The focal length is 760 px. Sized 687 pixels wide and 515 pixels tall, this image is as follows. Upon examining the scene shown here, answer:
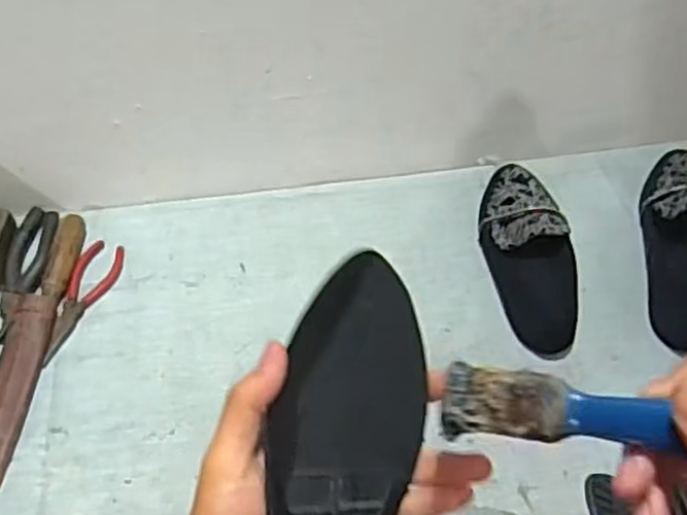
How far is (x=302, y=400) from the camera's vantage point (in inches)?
13.21

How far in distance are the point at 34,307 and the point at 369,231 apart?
36.0cm

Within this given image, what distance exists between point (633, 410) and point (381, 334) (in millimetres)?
114

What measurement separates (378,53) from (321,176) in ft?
0.553

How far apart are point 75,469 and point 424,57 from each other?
511 millimetres

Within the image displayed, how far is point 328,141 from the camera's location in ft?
2.704

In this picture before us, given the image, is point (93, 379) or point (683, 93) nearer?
point (93, 379)

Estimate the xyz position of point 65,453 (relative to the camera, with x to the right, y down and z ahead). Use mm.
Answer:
(-251, 177, 670)

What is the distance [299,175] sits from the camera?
85.3 centimetres

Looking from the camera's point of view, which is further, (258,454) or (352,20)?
(352,20)

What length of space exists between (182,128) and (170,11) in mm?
137

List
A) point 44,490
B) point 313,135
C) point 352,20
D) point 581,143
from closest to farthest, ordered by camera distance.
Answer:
point 44,490, point 352,20, point 313,135, point 581,143

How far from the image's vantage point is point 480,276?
808 millimetres

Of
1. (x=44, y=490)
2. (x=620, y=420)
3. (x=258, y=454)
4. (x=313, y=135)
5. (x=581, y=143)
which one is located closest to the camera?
(x=620, y=420)

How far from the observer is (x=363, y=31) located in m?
0.727

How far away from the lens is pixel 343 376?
342 mm

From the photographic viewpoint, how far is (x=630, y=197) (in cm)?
86.7

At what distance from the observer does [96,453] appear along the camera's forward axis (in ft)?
2.203

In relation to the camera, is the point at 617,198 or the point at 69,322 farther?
the point at 617,198

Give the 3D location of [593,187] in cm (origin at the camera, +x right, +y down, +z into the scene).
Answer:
(28.6, -8.0, 88.0)

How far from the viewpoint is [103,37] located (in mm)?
702

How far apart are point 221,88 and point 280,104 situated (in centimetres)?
6.3

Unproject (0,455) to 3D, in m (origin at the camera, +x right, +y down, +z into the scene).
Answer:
(-0.305, 0.176, 0.656)
